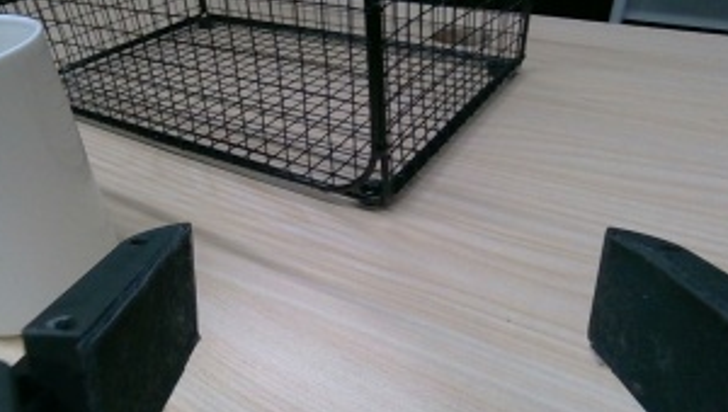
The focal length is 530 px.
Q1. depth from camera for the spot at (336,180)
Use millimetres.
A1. That's 275 millimetres.

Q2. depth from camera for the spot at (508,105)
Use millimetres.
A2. That's 345 millimetres.

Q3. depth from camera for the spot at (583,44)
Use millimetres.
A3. That's 427 millimetres.

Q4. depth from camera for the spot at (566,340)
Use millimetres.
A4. That's 191 millimetres.

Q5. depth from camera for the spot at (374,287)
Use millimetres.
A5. That's 215 millimetres.

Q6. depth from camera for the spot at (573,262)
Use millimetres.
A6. That's 223 millimetres.

